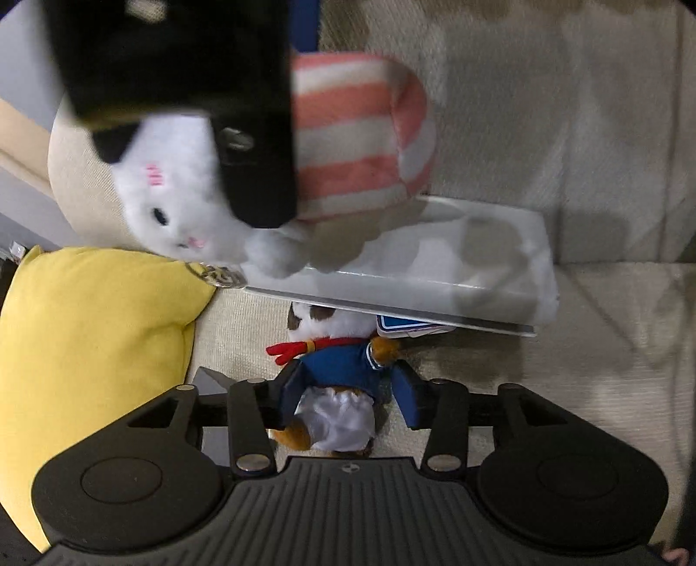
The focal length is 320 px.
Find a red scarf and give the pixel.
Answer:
(292, 350)

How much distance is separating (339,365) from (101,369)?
0.21m

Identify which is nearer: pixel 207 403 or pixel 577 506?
pixel 577 506

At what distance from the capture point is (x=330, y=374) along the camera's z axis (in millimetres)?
140

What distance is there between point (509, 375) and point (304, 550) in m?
0.14

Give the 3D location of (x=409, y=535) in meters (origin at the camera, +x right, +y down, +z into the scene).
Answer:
(0.010, 0.039, 0.040)

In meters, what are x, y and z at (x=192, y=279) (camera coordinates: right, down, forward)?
(-0.148, -0.011, 0.283)

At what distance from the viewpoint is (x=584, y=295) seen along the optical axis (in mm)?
144

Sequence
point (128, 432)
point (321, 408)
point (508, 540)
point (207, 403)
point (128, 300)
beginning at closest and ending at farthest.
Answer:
1. point (508, 540)
2. point (128, 432)
3. point (207, 403)
4. point (321, 408)
5. point (128, 300)

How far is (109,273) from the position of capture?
225 millimetres

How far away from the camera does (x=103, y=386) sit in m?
0.20

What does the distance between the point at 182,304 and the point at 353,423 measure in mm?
215

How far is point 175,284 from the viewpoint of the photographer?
10.66 inches

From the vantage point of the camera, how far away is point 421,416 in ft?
0.32

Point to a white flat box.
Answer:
(435, 269)

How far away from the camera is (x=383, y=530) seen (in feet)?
0.14

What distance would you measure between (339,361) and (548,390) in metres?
0.11

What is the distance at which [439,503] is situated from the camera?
1.85 inches

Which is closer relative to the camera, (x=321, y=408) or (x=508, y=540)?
(x=508, y=540)

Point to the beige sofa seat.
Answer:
(609, 348)
